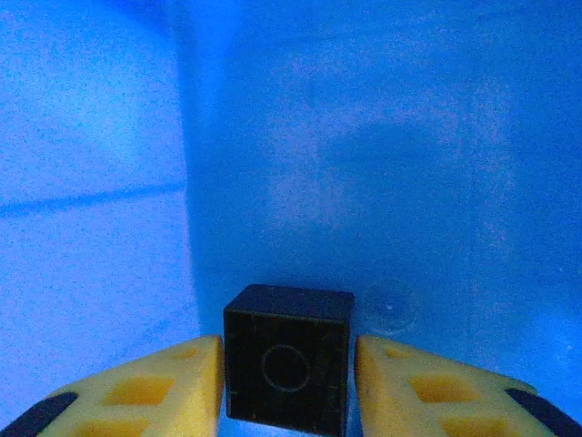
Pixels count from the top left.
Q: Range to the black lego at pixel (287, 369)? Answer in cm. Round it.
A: Around 9 cm.
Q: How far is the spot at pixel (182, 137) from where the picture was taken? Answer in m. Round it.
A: 0.11 m from the camera.
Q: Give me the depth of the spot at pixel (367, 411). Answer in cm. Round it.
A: 8 cm, roughly.
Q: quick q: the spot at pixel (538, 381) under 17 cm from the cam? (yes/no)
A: Yes.
